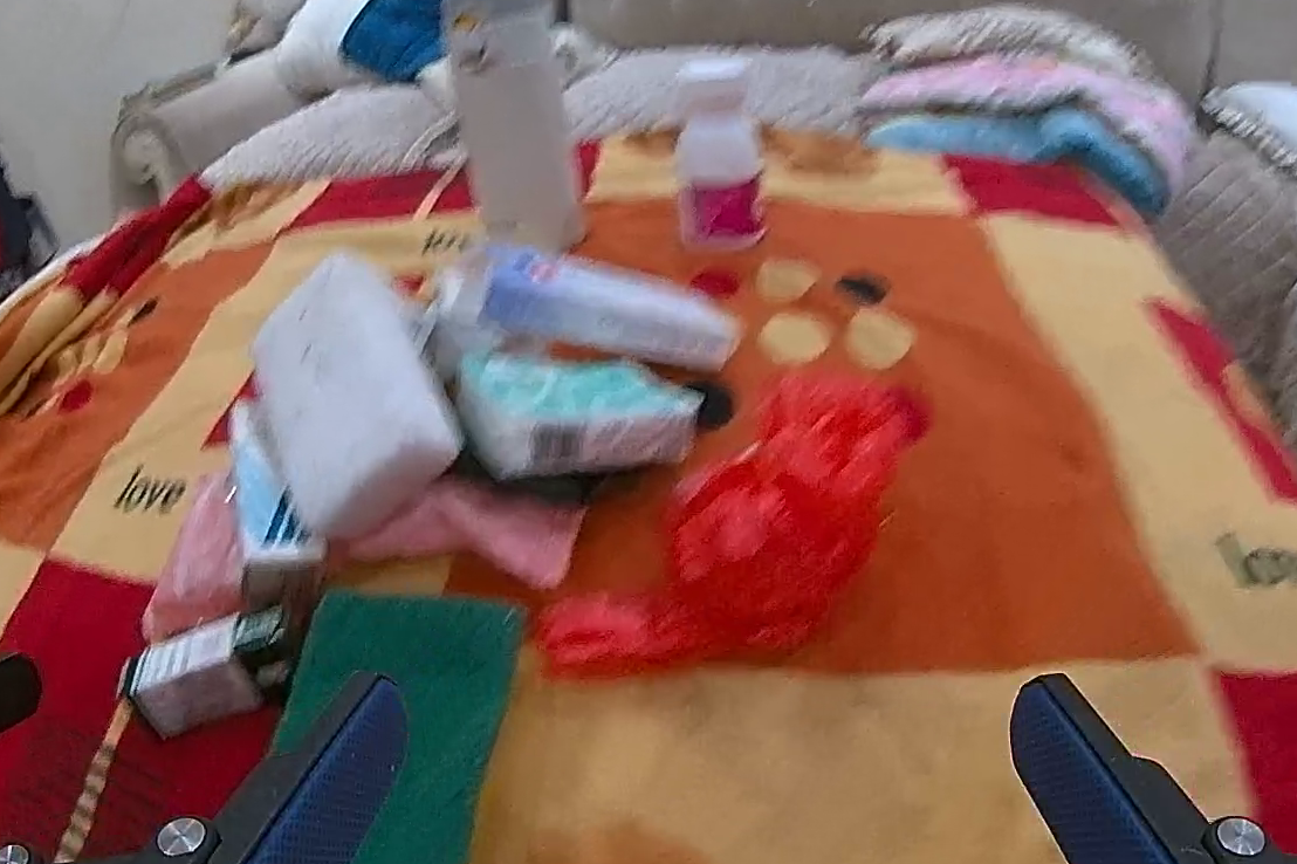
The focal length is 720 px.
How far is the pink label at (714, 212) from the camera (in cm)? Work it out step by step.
True size ≈ 4.6 cm
Edges: (681, 214), (761, 210)
Size in pixels = √((761 - 681)² + (214 - 210)²) = 80 px
Depth = focal length · true size / size in pixels = 720 · 4.6 / 80 = 41.4 cm
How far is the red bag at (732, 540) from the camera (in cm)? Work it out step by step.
True size ≈ 5.6 cm
Edges: (680, 487), (817, 628)
Size in pixels = √((817 - 680)² + (628 - 487)²) = 197 px
Depth = focal length · true size / size in pixels = 720 · 5.6 / 197 = 20.5 cm
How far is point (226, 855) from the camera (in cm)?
6.0
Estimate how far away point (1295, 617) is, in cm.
19.1
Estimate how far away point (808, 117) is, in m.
1.02
